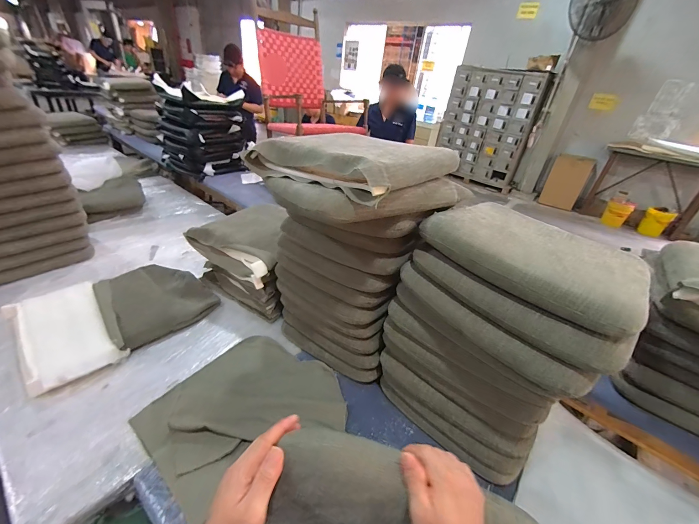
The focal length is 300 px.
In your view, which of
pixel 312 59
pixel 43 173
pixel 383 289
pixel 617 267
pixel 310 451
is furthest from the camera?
pixel 312 59

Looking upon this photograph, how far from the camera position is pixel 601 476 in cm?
81.6

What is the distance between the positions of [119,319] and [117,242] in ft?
2.696

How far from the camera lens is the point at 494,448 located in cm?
74.8

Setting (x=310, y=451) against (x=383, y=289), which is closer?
(x=310, y=451)

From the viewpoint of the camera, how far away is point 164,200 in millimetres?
2132

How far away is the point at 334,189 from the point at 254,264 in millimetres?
575

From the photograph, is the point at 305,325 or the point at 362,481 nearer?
the point at 362,481

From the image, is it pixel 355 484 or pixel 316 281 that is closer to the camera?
pixel 355 484

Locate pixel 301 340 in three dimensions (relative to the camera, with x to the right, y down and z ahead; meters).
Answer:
(-0.177, 0.293, 1.106)

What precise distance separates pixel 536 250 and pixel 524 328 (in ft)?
0.597

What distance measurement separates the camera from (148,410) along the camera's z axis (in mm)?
868

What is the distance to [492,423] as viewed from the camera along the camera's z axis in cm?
73.7

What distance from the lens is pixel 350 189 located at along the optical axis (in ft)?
2.036

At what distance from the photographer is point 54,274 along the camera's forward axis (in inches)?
52.83

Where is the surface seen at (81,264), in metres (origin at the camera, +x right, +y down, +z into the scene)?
(-1.286, 0.014, 1.426)

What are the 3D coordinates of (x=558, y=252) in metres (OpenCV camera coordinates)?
(0.452, -0.021, 0.643)

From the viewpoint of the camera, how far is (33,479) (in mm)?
722

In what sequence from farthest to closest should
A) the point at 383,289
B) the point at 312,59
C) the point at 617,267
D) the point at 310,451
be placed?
the point at 312,59, the point at 383,289, the point at 617,267, the point at 310,451

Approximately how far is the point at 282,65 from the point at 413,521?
2.267m

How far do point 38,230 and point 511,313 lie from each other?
183.9 cm

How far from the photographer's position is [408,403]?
900mm

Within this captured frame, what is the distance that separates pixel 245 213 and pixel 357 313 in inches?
31.19
